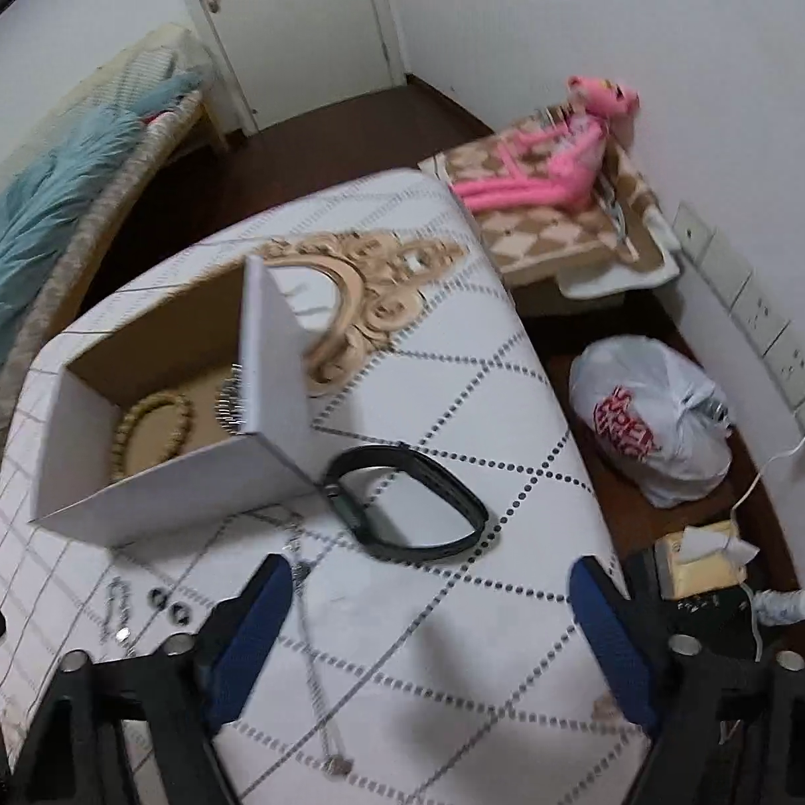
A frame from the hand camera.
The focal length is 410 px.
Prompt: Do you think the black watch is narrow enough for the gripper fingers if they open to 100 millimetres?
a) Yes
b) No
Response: a

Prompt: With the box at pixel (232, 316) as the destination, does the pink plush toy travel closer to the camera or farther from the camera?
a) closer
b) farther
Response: a

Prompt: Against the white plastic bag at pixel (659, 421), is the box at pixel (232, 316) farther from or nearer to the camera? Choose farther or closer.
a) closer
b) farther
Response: a

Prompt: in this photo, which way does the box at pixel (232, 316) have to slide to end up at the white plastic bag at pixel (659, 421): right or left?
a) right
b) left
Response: a

